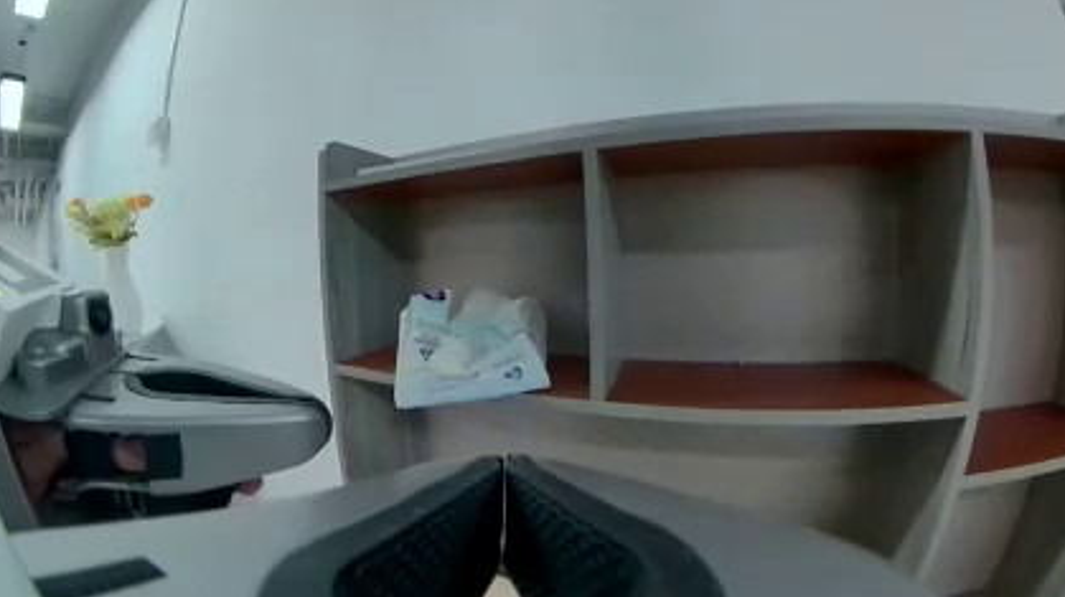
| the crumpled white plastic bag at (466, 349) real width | 13 centimetres |
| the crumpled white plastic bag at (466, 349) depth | 34 centimetres |
